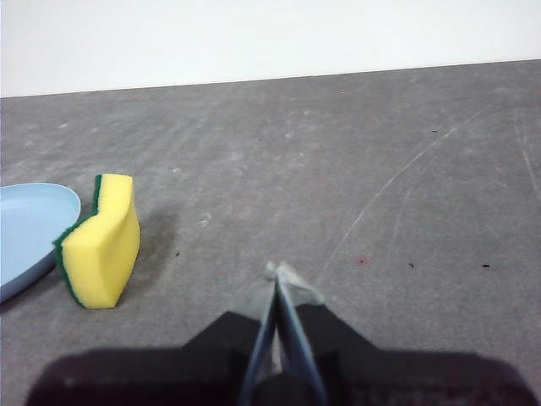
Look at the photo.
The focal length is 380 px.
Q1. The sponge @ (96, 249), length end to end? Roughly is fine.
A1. about 4 in

